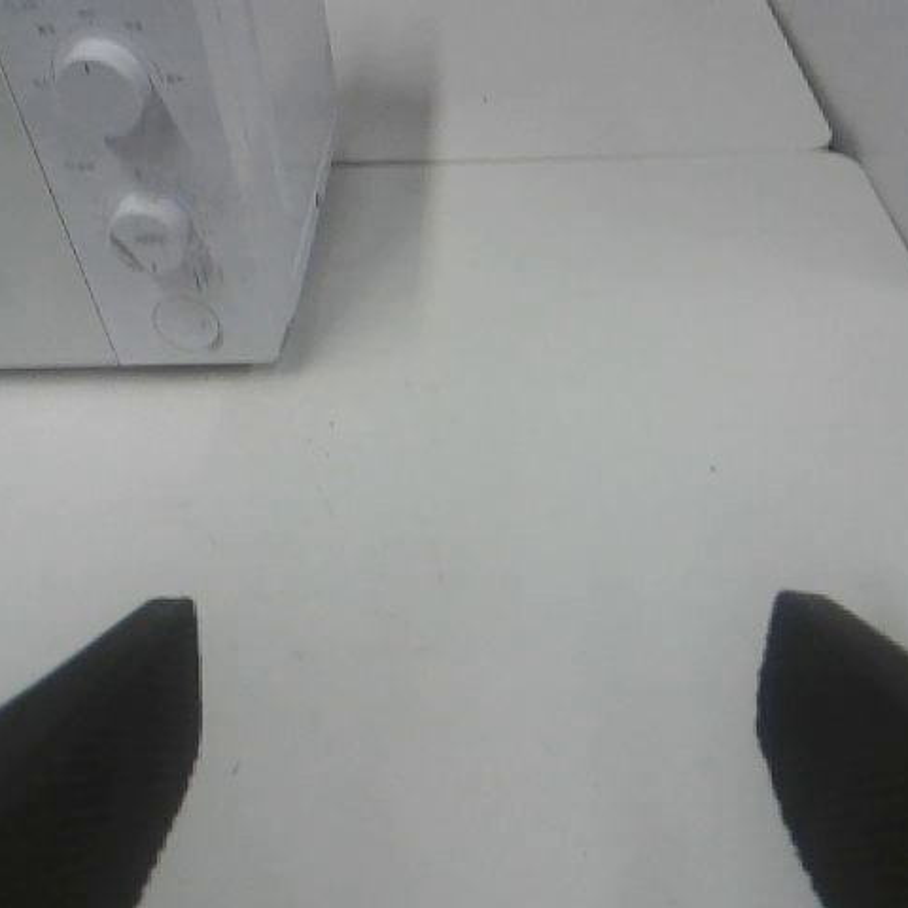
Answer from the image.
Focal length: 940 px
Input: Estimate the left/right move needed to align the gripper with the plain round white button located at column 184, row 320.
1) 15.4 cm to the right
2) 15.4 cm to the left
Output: 2) 15.4 cm to the left
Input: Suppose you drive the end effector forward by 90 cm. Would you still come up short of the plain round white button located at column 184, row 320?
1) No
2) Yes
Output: 1) No
